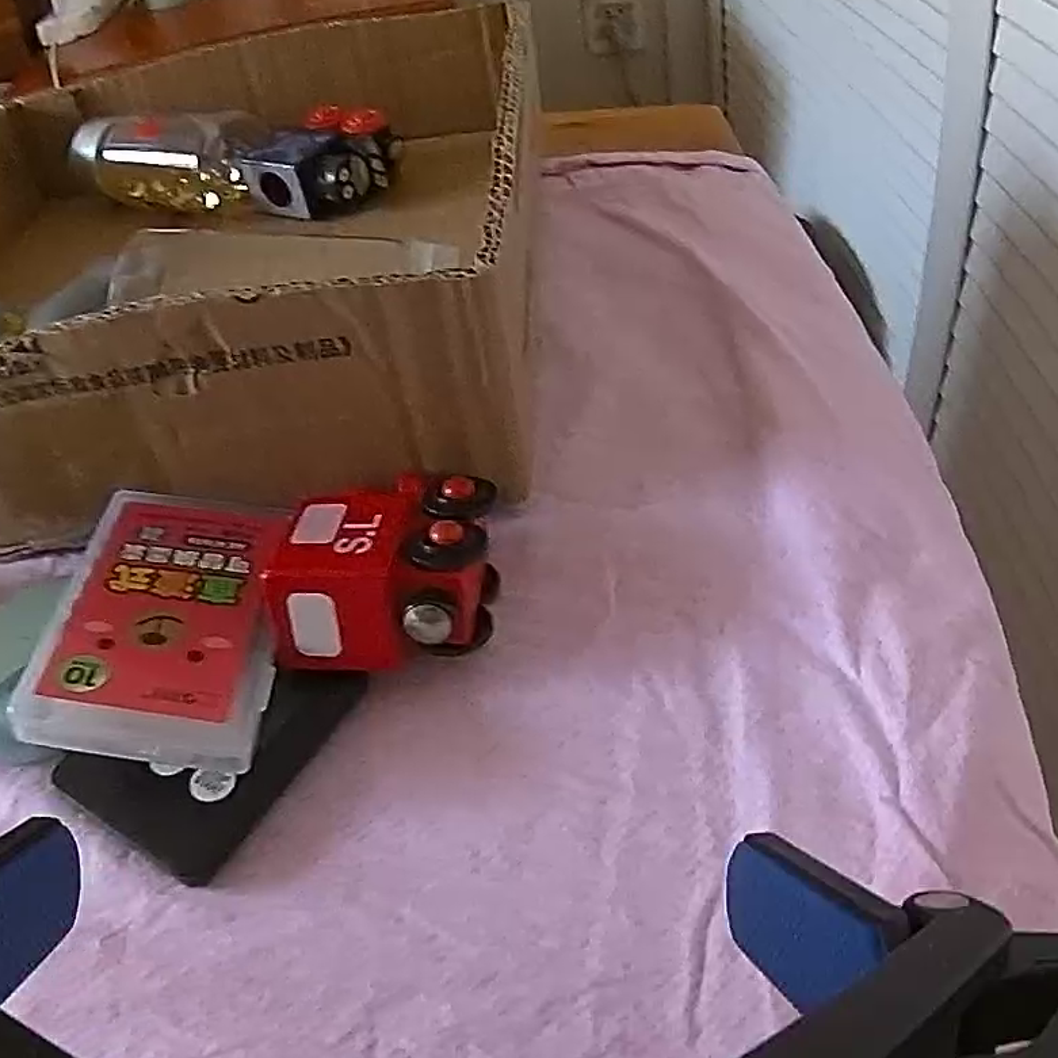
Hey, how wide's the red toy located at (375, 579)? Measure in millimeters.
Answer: I'd estimate 51 millimeters.
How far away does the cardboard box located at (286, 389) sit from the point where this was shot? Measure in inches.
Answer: About 9.4 inches from the camera.
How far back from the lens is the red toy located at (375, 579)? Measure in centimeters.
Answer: 21.8 centimeters from the camera.
